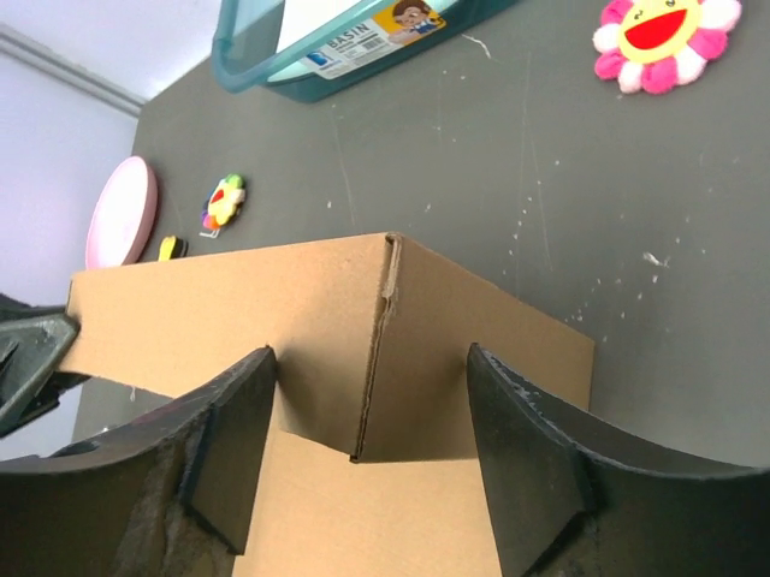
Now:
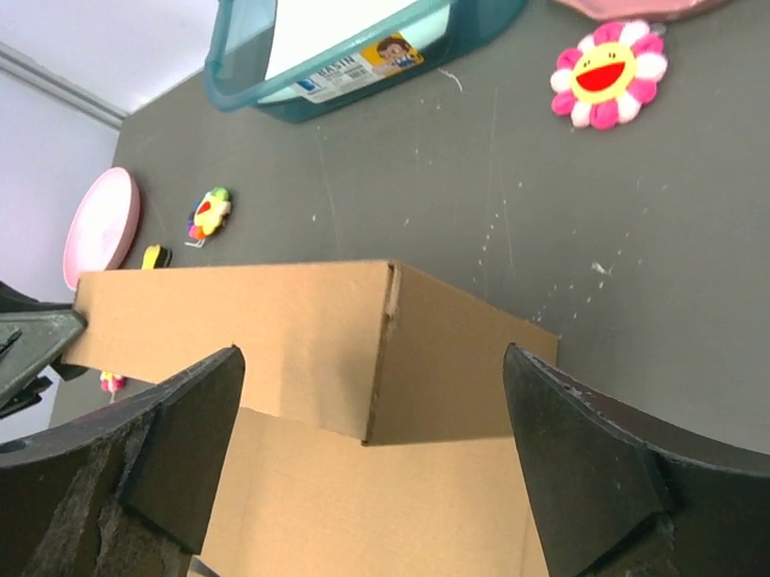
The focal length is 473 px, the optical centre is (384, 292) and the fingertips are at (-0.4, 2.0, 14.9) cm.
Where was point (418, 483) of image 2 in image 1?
[437, 503]
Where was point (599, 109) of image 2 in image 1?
[653, 70]
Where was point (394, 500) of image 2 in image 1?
[410, 520]
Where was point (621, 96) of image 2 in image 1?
[681, 53]
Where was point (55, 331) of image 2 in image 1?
[50, 338]
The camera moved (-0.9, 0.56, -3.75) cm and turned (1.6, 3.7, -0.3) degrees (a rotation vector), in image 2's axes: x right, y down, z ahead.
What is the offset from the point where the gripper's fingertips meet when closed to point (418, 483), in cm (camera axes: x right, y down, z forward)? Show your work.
In image 1: (437, 503)
Lens distortion: small
Without the rotation = (437, 503) rotated by (-1.6, -3.7, 0.3) degrees = (406, 518)
Disparity in y = 518 − 483 = 35 px
Pixels from centre = 518 − 292 = 226 px
Depth = (focal length × move down − pixels from centre × move ahead) / disparity = (473 × 0.56 − 226 × (-3.75)) / 35 = (264.88 − (-847.5)) / 35 = 1112.38 / 35 = 31.8 cm
Right of the camera = (x − centre x) × depth / focal length = (418 − 384) × 31.8 / 473 = 2.3 cm
Down from the camera = (y − centre y) × depth / focal length = (483 − 292) × 31.8 / 473 = 12.8 cm
Offset = (right, down, depth) − fingertips = (2.3, 12.8, 31.8) − (-0.4, 2.0, 14.9) = (2.7, 10.8, 16.9) cm
Would closing now pinch that exact spot? no
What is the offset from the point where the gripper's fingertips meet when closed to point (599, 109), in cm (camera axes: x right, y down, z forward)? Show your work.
In image 1: (653, 70)
Lens distortion: small
Without the rotation = (653, 70) rotated by (-1.6, -3.7, 0.3) degrees = (612, 94)
Disparity in y = 94 − 109 = -15 px
Pixels from centre = 94 − 292 = -198 px
Depth = (focal length × move down − pixels from centre × move ahead) / disparity = (473 × 0.56 − (-198) × (-3.75)) / (-15) = (264.88 − 742.5) / (-15) = -477.62 / (-15) = 31.8 cm
Right of the camera ≈ 14.6 cm
Down from the camera ≈ -12.4 cm
Offset = (right, down, depth) − fingertips = (14.6, -12.4, 31.8) − (-0.4, 2.0, 14.9) = (15.0, -14.4, 16.9) cm
Would closing now pinch that exact spot? no
